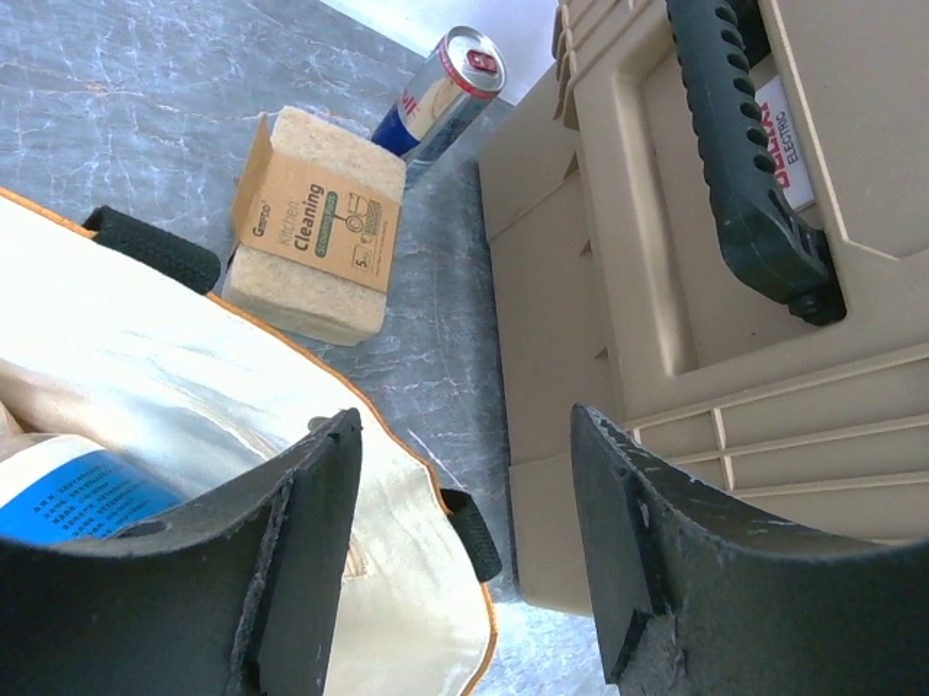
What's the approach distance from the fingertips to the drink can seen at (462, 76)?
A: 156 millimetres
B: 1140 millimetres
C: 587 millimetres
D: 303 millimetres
D
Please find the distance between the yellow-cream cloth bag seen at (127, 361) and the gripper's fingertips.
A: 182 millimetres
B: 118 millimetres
B
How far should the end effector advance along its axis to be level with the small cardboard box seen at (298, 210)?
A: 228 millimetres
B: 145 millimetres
A
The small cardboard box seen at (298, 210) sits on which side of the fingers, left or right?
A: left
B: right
A
